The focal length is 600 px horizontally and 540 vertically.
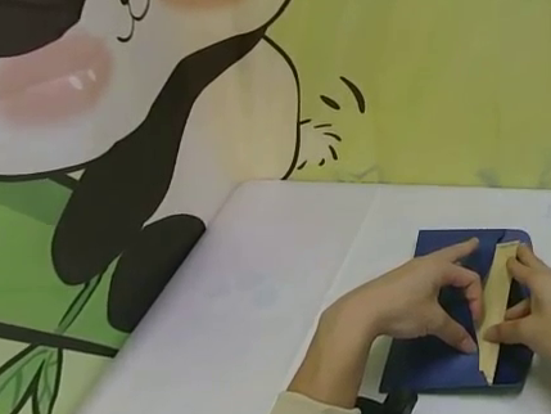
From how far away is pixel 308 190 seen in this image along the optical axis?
0.861m

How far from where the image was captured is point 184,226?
30.82 inches

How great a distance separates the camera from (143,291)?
0.746 meters

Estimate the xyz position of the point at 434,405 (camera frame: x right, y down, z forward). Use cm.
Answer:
(14.4, 20.3, 55.7)

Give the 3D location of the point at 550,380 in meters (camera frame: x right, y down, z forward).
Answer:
(0.254, 0.187, 0.541)

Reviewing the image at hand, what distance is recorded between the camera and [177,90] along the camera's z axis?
0.735 metres

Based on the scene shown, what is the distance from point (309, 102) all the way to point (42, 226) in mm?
344

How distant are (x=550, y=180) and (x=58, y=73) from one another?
54.7cm

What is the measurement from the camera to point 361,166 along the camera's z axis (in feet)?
2.721

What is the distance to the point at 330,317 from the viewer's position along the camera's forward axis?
530 millimetres

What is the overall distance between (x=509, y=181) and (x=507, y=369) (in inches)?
11.78

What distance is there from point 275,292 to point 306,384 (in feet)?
0.744

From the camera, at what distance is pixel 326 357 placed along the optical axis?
0.500 meters

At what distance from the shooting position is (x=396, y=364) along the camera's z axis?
1.943 ft

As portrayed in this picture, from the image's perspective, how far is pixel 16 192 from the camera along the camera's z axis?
0.541 meters

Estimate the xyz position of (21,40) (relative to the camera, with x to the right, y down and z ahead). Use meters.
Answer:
(-0.185, -0.143, 0.526)
